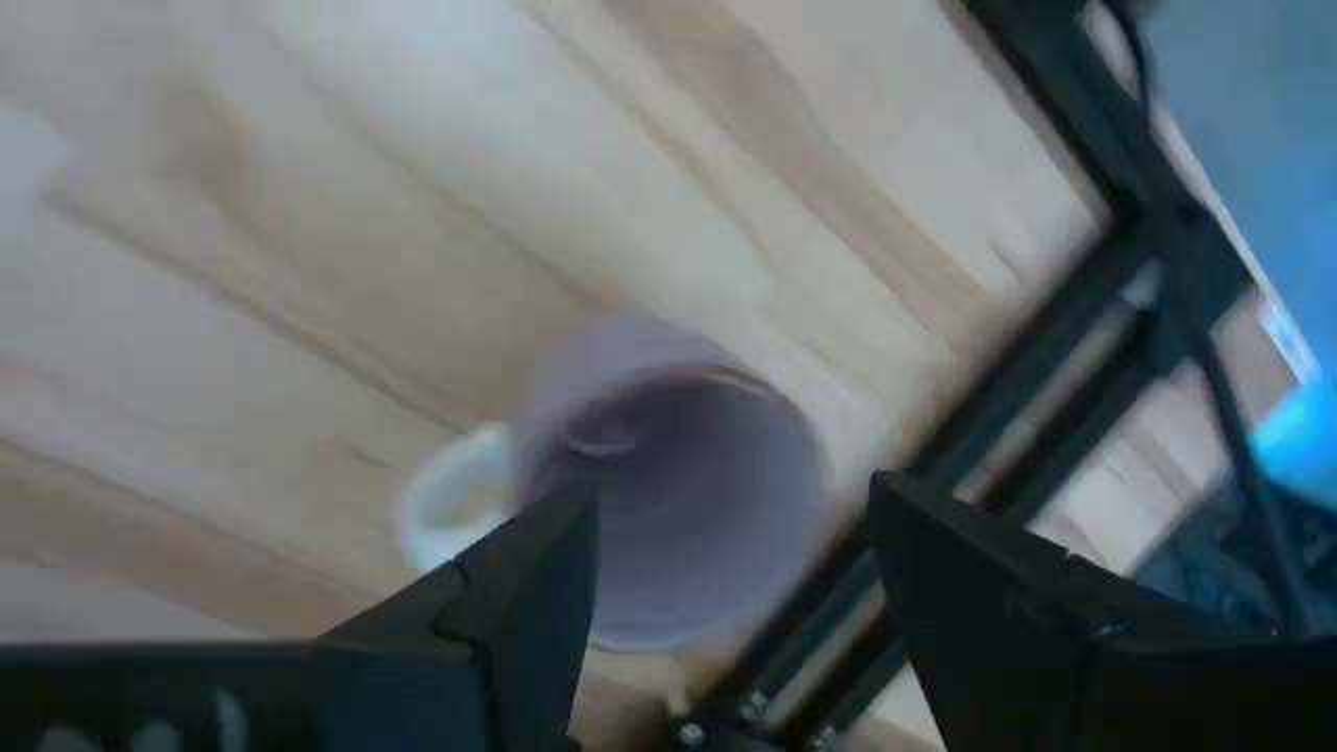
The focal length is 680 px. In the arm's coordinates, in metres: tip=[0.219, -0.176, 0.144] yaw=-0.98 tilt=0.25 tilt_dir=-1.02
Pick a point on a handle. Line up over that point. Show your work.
Handle: pixel (475, 460)
Going straight down, the gripper lands at: (595, 280)
Error right in the picture ≈ -0.050 m
Error up in the picture ≈ -0.067 m
Picture right, in the arm's axes = (cos(yaw), sin(yaw)) = (cos(-0.98), sin(-0.98)) = (0.557, -0.830)
Picture up, in the arm's axes = (-sin(yaw), cos(yaw)) = (0.830, 0.557)
Move = error right × picture right + error up × picture up = -0.050 × (0.557, -0.830) + (-0.067) × (0.830, 0.557) = (-0.083, 0.004) m
Goal = tip + move = (0.219, -0.176) + (-0.083, 0.004) = (0.136, -0.172) m
Length of the move = √((-0.083)² + 0.004²) = 0.083 m
Already lined up (within 0.02 m)? 0.083 ≥ 0.02, so no
